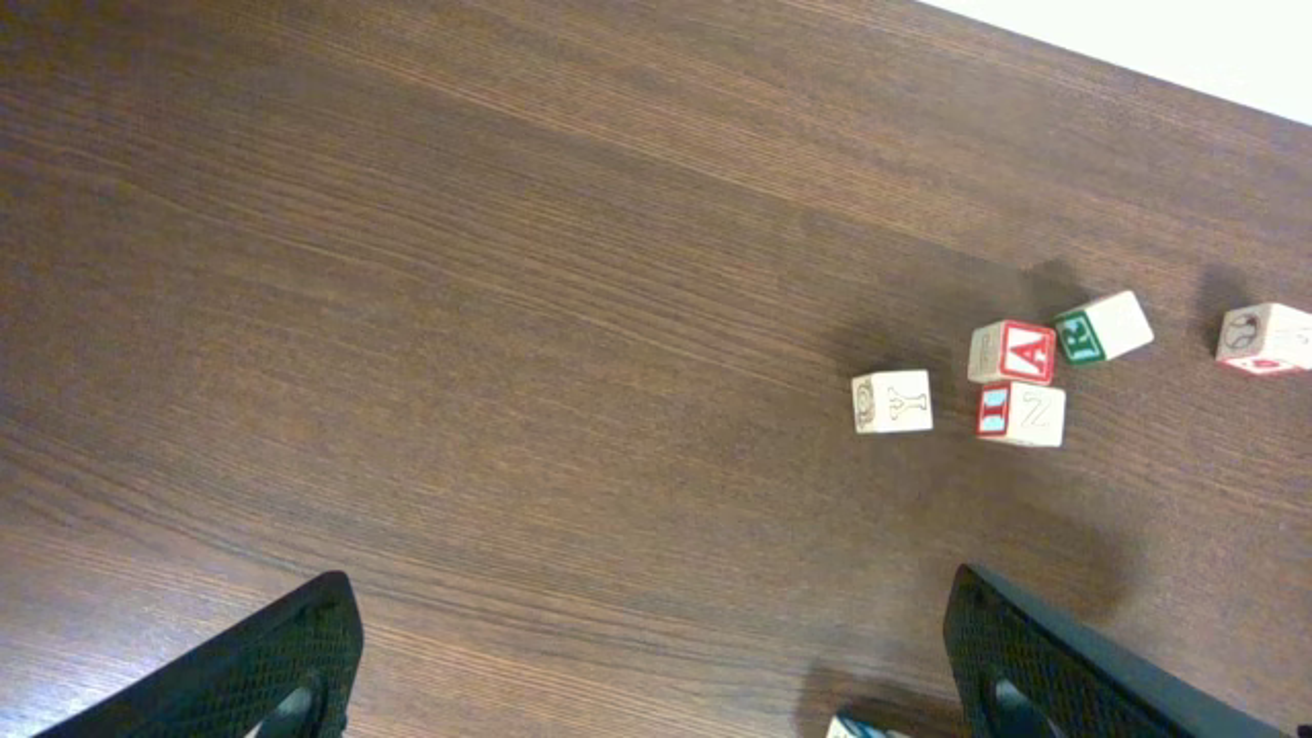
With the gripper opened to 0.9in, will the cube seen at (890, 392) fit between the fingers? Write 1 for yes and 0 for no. 0
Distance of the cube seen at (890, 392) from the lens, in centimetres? 34.2cm
